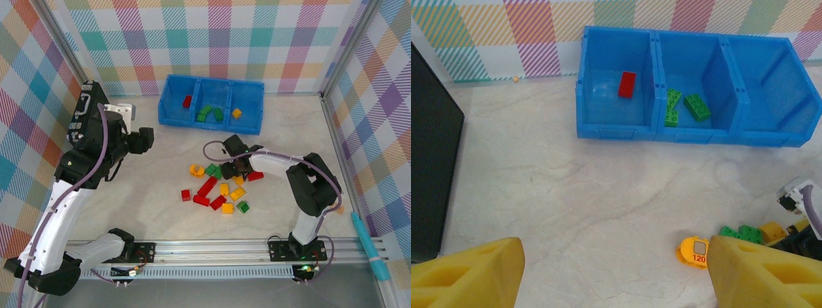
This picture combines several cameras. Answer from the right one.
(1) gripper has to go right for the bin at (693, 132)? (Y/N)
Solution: Y
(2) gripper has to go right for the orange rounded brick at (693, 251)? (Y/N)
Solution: Y
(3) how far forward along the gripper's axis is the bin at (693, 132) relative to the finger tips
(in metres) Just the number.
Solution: 0.39
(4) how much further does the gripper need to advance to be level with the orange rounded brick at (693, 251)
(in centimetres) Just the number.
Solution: 22
